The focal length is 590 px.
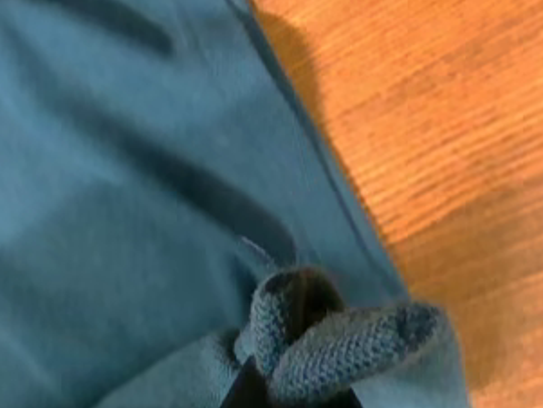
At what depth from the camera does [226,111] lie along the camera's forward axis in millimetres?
225

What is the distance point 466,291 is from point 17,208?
188 mm

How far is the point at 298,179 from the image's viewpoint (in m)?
0.221

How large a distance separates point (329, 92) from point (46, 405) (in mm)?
183

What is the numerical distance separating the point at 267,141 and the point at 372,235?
0.173 ft

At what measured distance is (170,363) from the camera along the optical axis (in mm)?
242

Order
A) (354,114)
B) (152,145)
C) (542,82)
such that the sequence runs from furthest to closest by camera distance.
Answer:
(152,145) → (354,114) → (542,82)

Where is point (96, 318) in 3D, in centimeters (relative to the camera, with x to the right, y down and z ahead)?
(-7.3, 4.8, 25.1)

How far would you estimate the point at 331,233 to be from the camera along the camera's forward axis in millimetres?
220

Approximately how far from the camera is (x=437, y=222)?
0.687ft

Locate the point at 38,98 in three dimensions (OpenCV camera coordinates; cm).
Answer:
(-9.8, -4.5, 24.6)

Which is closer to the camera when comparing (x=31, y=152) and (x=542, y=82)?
(x=542, y=82)

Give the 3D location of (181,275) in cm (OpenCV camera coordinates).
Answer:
(-3.6, 2.8, 23.6)

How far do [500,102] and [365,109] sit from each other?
0.047 metres

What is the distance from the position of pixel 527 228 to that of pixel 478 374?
0.182 feet

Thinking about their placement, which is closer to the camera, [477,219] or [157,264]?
[477,219]

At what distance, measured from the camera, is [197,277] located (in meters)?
0.234

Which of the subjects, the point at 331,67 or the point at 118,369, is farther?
the point at 118,369

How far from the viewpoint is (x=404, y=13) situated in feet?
0.669

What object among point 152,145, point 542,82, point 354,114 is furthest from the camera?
point 152,145

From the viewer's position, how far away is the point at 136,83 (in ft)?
0.764

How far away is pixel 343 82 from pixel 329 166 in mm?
32

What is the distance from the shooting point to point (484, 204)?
0.669ft
